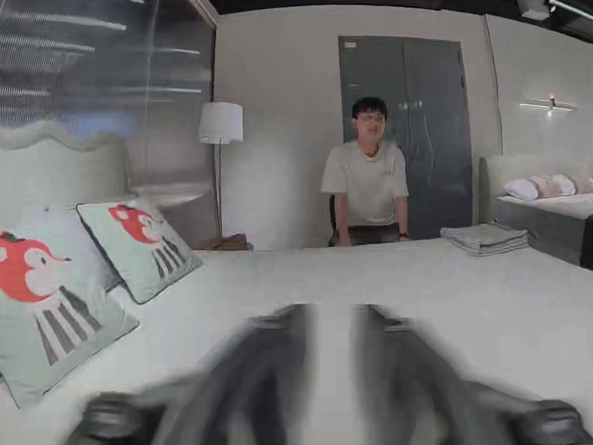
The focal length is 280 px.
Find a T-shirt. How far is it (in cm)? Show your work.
Pixel: (371, 181)
Edge pixels: (321, 182), (406, 182)
Size in pixels = 406 - 321 = 85 px
Actual size ≈ 46.2 cm
Distance from the camera = focal length × actual size / size in pixels = 280 × 46.2 / 85 = 152.2 cm
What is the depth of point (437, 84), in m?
2.84
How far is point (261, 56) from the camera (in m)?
2.70
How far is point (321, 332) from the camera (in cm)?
59.3
